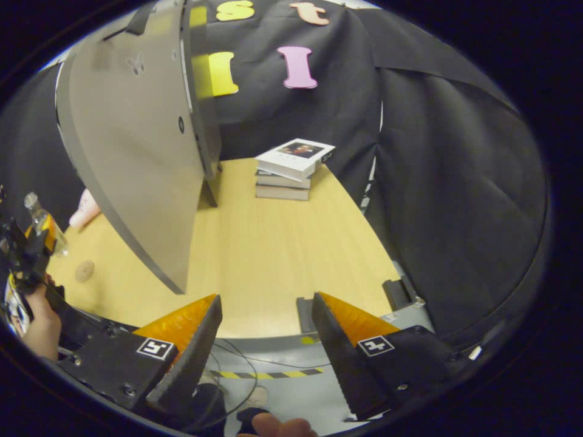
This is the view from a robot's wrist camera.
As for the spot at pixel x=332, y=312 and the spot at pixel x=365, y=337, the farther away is the spot at pixel x=332, y=312.
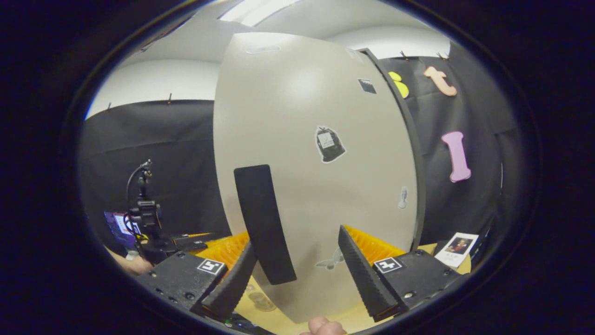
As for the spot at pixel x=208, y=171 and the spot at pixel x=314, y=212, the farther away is the spot at pixel x=208, y=171.
